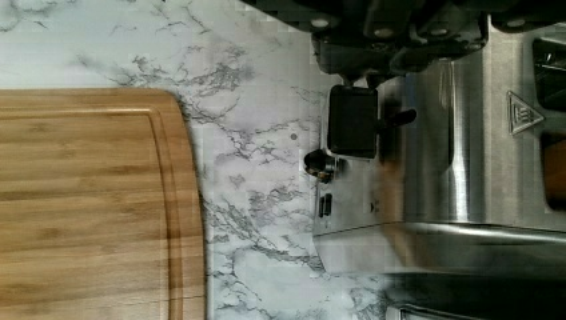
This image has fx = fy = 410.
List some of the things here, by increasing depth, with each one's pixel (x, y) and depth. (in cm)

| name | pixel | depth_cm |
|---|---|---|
| stainless steel toaster | [458, 167] | 19.1 |
| wooden cutting board | [100, 216] | 30.6 |

